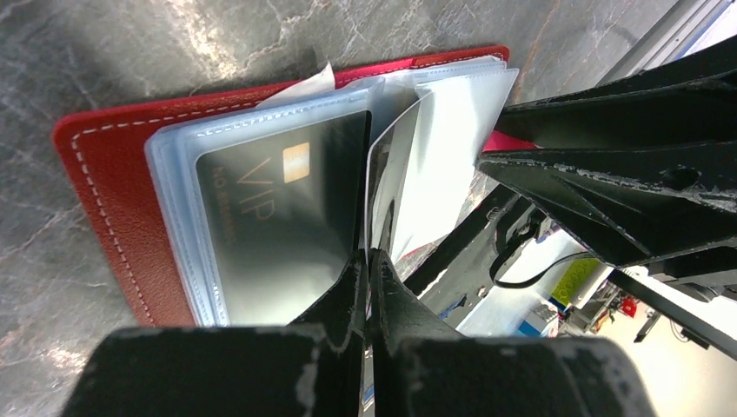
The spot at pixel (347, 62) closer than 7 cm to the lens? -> No.
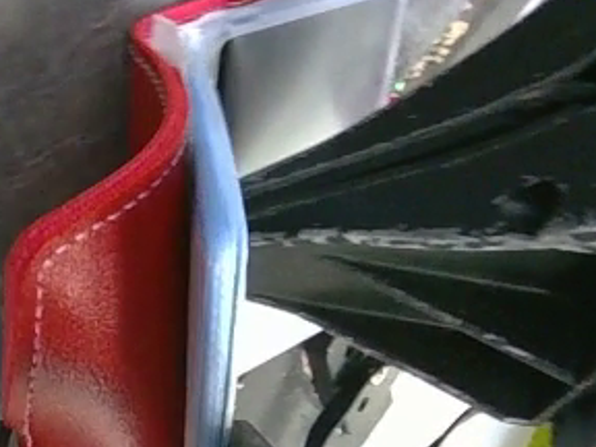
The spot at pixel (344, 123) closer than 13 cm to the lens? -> No.
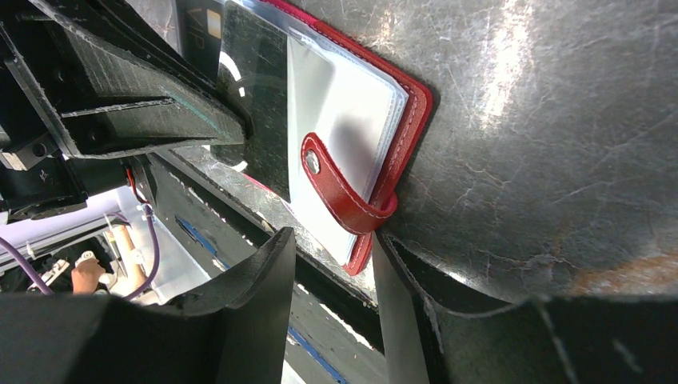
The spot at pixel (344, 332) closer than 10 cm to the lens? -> No.
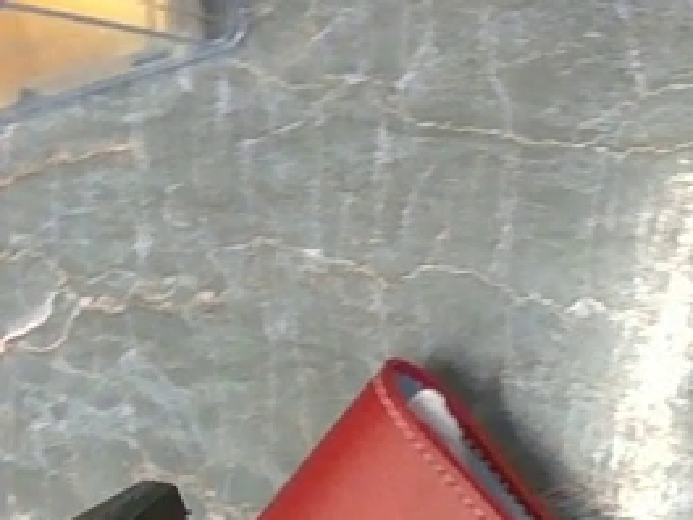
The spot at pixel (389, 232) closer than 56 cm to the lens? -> Yes.
